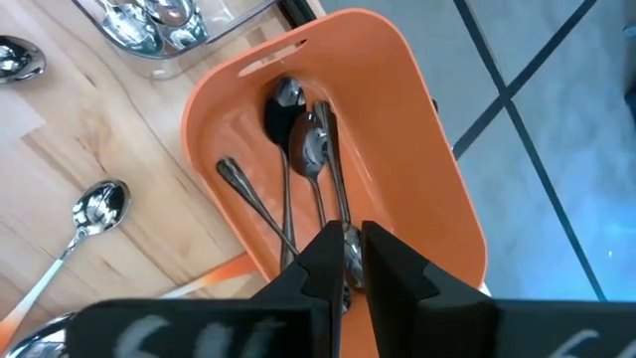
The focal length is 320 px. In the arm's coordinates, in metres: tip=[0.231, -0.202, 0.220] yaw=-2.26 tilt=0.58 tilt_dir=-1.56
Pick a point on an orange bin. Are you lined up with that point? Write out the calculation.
Orange bin: at (427, 169)
Spot straight below the gripper: (230, 199)
Gap right in the image ≈ 0.168 m
Gap up in the image ≈ 0.029 m
Image right, in the arm's axes = (cos(yaw), sin(yaw)) = (cos(-2.26), sin(-2.26)) = (-0.636, -0.772)
Image up, in the arm's axes = (-sin(yaw), cos(yaw)) = (0.772, -0.636)
Move = gap right × image right + gap up × image up = 0.168 × (-0.636, -0.772) + 0.029 × (0.772, -0.636) = (-0.084, -0.148) m
Goal = tip + move = (0.231, -0.202) + (-0.084, -0.148) = (0.147, -0.350) m
Distance to move = √((-0.084)² + (-0.148)²) = 0.170 m
Lined up (within 0.02 m)? 0.170 ≥ 0.02, so no
